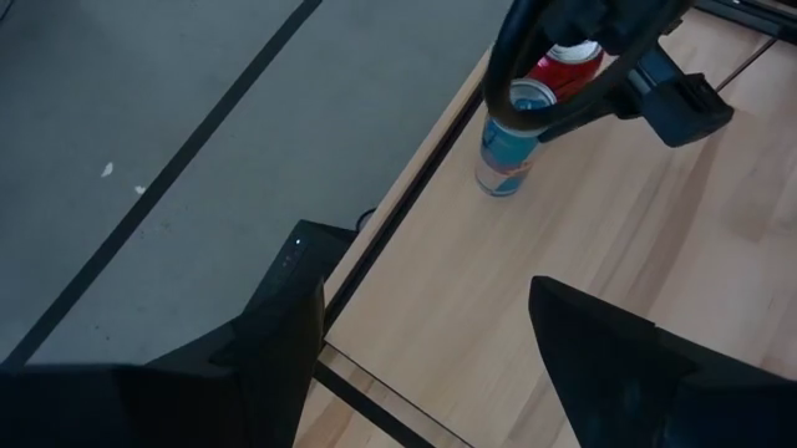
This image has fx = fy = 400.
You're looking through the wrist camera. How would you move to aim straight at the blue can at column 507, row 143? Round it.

7 cm right; 1 cm up

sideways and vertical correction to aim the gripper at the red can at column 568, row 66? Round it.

13 cm right; 7 cm up

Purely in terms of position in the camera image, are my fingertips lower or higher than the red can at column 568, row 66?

Lower

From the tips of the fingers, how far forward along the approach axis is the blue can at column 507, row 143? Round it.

23 cm

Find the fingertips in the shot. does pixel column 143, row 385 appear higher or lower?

Lower

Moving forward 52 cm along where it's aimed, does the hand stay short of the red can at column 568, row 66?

No

